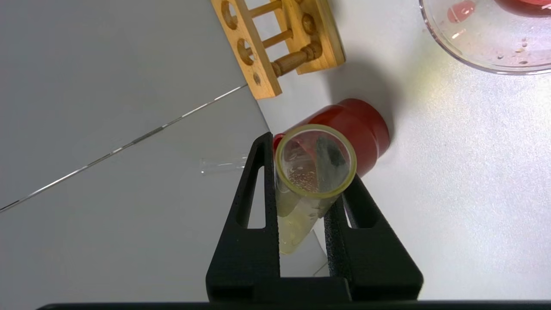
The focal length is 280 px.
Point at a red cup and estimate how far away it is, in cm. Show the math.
Position in the image: (351, 116)
Edges: (317, 112), (384, 152)
Size in the image = sqrt((384 - 317)^2 + (152 - 112)^2) = 78 px
True size: about 7.6 cm
Distance from the camera = focal length * true size / size in the image = 280 * 7.6 / 78 = 27.3 cm
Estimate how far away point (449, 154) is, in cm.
23.0
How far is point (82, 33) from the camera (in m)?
0.341
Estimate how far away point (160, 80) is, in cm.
39.2
